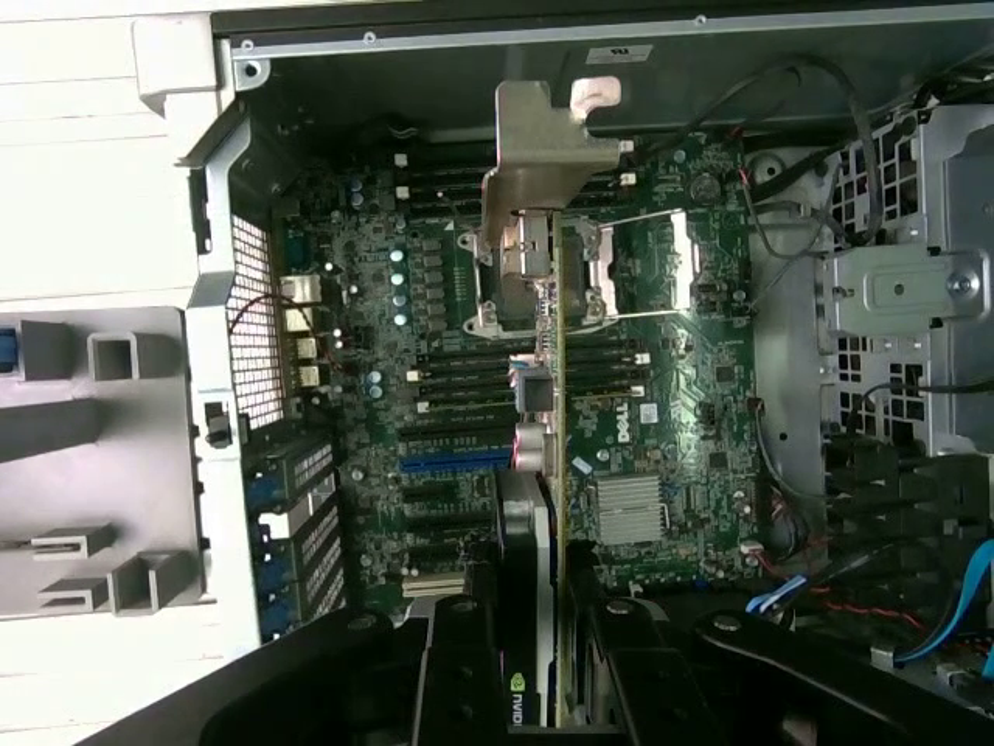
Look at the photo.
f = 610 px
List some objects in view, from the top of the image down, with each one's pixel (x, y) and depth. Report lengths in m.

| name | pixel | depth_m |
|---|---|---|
| black cable | [945, 89] | 0.344 |
| black cable | [861, 117] | 0.322 |
| black cable | [769, 139] | 0.414 |
| black cable | [653, 148] | 0.394 |
| black cable | [763, 191] | 0.414 |
| black cable | [822, 215] | 0.411 |
| green motherboard | [420, 339] | 0.404 |
| black cable | [987, 386] | 0.335 |
| black cable | [799, 530] | 0.419 |
| blue cable | [982, 560] | 0.332 |
| black cable | [839, 568] | 0.320 |
| blue cable | [760, 603] | 0.326 |

